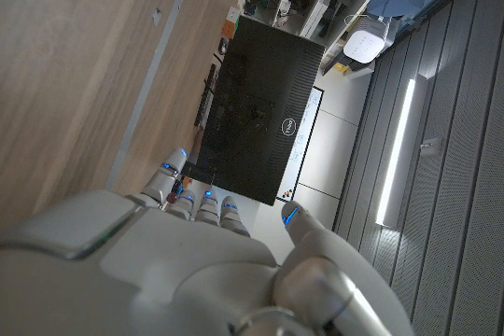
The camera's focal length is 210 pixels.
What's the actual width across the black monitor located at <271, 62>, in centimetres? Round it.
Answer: around 34 cm
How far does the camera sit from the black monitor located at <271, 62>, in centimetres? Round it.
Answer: around 78 cm
